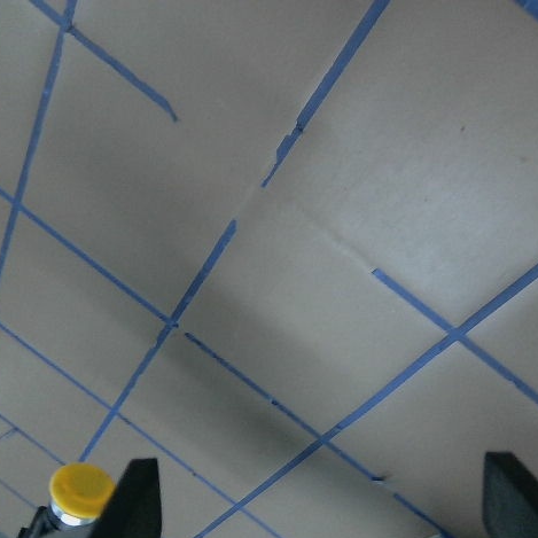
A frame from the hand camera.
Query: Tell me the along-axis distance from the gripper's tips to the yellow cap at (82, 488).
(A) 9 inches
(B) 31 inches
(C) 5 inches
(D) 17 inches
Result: A
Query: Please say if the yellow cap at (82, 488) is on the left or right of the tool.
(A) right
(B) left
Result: B
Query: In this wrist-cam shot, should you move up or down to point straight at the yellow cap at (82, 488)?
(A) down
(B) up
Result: A
